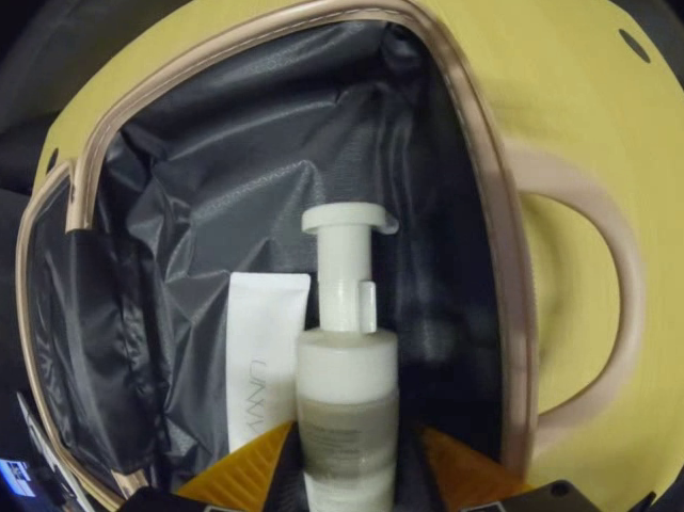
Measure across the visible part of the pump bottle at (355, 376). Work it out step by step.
Actual size ≈ 3.6 cm
Opposite edges: (295, 379), (397, 375)
Apparent size = √((397 - 295)² + (379 - 375)²) = 102 px
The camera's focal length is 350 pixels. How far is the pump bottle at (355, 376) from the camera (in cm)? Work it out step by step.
Depth = focal length · actual size / apparent size = 350 · 3.6 / 102 = 12.4 cm
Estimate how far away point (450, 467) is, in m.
0.102
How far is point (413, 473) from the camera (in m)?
0.107
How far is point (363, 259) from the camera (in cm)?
12.1
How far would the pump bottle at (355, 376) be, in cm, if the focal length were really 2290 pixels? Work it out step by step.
Depth = focal length · actual size / apparent size = 2290 · 3.6 / 102 = 80.8 cm
